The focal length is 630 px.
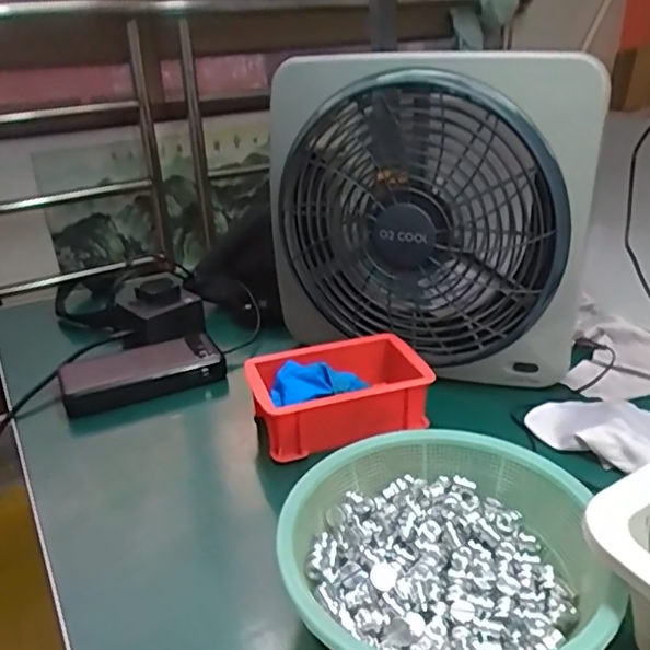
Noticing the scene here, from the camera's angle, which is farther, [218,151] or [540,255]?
[218,151]

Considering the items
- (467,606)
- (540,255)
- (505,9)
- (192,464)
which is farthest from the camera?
(505,9)

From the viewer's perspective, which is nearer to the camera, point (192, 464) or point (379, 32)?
point (192, 464)

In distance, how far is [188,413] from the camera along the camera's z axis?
0.643 metres

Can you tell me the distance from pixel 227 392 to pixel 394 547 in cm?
29.9

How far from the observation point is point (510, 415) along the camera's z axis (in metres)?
0.569

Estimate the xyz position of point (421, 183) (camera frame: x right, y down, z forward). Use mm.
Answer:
(88, -129, 570)

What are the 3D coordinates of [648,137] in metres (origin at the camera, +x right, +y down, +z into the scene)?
(0.307, -0.178, 0.597)

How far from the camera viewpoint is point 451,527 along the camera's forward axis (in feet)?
1.343

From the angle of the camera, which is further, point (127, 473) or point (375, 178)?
point (127, 473)

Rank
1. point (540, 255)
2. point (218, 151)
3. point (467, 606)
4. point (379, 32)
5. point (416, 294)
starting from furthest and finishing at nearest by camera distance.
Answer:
point (218, 151), point (379, 32), point (416, 294), point (540, 255), point (467, 606)

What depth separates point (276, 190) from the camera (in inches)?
24.63

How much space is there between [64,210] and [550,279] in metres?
1.609

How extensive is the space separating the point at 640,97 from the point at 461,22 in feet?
2.231

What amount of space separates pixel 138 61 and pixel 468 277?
1.238 m

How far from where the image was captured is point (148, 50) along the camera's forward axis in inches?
58.34

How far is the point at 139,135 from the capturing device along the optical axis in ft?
5.520

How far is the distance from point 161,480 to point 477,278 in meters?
0.398

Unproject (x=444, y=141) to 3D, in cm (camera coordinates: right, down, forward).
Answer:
(10.1, -15.5, 53.0)

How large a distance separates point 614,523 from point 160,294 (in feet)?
1.792

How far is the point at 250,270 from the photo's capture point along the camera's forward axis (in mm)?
837

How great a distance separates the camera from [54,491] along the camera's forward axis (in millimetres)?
629

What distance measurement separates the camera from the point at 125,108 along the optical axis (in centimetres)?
188.4
